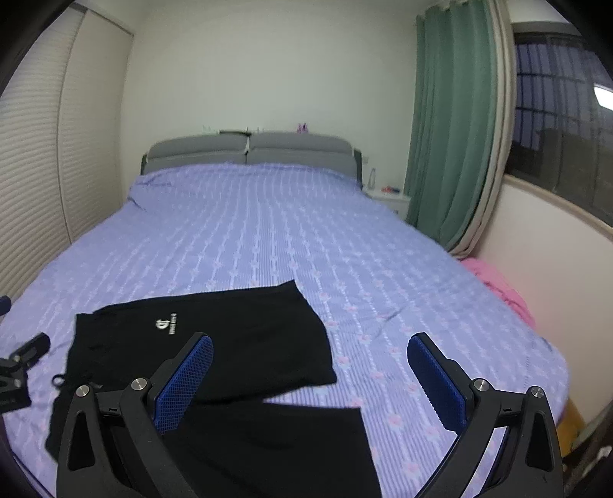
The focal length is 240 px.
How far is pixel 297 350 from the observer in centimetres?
37.6

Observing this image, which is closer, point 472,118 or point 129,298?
point 129,298

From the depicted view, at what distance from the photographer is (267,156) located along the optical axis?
5.436 feet

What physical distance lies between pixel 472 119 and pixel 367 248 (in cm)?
137.4

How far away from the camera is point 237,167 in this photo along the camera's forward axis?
1.49 meters

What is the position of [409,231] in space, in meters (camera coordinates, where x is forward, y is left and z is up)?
(0.994, -0.473, 0.143)

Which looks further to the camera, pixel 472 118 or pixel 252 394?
pixel 472 118

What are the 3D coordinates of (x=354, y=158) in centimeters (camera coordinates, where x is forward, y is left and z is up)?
(185.8, -42.3, 89.6)

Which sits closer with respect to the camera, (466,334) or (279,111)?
(466,334)

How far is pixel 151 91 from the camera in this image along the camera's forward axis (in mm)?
1385

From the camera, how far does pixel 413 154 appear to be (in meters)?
1.93

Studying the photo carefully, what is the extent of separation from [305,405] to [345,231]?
69.0cm

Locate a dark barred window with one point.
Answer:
[563, 115]

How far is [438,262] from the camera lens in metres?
0.73

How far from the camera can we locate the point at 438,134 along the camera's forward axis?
1505 mm

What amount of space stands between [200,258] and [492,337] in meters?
0.79

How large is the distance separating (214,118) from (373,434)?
7.426ft

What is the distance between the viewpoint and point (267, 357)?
1.168 feet
